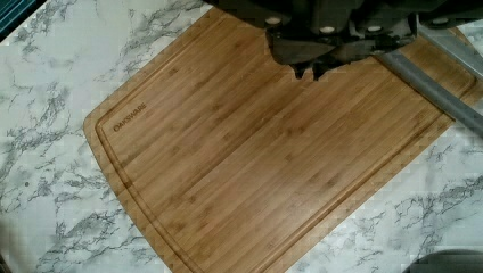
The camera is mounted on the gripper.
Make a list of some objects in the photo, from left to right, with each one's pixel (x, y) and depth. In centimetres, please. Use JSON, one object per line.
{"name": "wooden cutting board", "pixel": [222, 159], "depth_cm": 40.6}
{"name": "gray metal tongs", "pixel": [399, 64], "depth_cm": 38.5}

